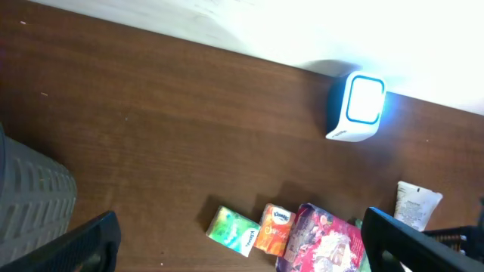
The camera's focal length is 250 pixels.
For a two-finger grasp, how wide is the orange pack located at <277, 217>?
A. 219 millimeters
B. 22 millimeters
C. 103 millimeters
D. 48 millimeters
D
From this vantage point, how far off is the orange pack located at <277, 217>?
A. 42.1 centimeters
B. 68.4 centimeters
A
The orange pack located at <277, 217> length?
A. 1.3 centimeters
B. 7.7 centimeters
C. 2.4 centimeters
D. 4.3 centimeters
B
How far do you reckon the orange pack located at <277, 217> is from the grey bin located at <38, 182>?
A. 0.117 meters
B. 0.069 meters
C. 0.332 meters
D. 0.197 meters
C
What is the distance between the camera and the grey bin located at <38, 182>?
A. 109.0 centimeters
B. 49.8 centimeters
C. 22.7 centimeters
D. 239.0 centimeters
C
